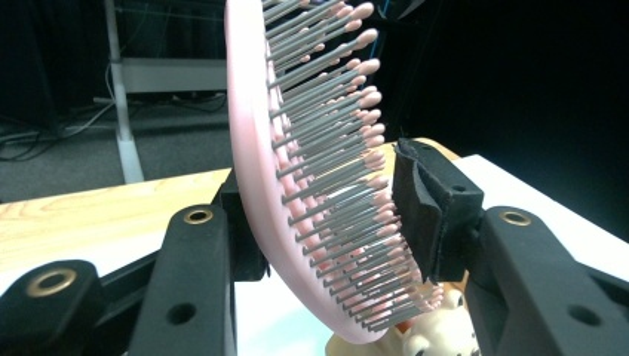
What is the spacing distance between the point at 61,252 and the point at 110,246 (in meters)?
0.031

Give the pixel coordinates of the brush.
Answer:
(297, 184)

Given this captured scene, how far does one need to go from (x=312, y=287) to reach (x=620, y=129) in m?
1.077

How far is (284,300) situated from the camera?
0.780 feet

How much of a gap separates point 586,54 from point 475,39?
14.22 inches

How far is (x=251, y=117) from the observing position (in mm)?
67

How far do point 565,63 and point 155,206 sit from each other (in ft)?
3.655

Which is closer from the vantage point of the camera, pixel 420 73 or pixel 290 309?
pixel 290 309

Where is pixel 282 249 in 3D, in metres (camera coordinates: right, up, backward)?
(-0.007, -0.017, -0.076)

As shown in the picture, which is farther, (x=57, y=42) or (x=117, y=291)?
(x=57, y=42)

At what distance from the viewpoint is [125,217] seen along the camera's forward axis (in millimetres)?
288

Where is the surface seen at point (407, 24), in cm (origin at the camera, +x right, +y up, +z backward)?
(35.4, 58.7, -122.3)

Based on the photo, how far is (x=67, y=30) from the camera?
118.1 centimetres

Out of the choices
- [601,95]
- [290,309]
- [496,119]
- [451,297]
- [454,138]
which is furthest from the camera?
[454,138]

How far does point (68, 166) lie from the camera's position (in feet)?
4.270

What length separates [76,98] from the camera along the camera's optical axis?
1.552 meters

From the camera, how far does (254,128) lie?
68 mm

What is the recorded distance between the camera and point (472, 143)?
1185 mm
